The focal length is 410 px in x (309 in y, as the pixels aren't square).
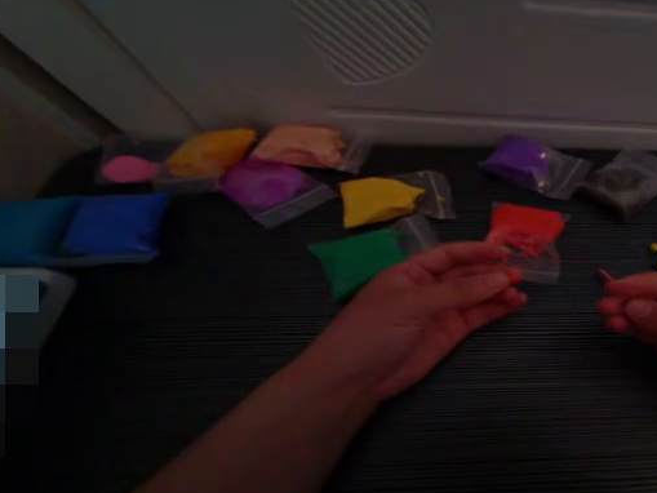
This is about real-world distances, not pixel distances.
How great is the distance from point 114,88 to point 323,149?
14.3 cm

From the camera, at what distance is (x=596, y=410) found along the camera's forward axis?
0.663 feet

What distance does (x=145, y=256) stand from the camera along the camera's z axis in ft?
1.05

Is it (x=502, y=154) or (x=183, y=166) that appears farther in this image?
(x=183, y=166)

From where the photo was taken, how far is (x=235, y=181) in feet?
1.16

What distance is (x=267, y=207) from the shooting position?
0.33m

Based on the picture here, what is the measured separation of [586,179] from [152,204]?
0.30 m

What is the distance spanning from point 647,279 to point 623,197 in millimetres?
142

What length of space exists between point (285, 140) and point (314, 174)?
3.8 centimetres

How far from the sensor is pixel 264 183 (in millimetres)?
345

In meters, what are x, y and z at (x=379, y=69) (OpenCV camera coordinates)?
(0.033, -0.155, 0.287)

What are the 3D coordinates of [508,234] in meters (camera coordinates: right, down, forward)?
(0.113, -0.012, 0.255)

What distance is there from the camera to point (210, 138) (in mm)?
353

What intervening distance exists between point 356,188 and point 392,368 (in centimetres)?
17.8

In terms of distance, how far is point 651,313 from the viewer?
139 mm

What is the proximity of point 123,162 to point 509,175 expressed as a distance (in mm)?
282

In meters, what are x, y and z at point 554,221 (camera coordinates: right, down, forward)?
(0.147, -0.025, 0.252)

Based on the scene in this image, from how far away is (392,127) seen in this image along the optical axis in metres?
0.34

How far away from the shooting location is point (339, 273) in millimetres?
276
